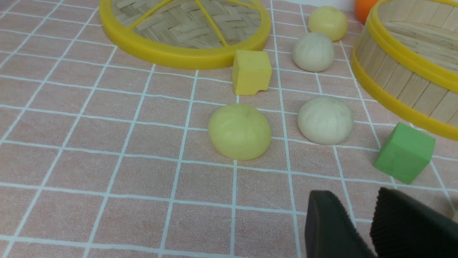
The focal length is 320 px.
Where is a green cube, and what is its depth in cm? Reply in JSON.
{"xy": [408, 148], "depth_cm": 28.3}
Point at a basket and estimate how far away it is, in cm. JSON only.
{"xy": [404, 56], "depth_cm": 34.3}
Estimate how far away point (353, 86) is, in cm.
39.8
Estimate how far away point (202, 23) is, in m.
0.402
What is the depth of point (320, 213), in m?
0.098
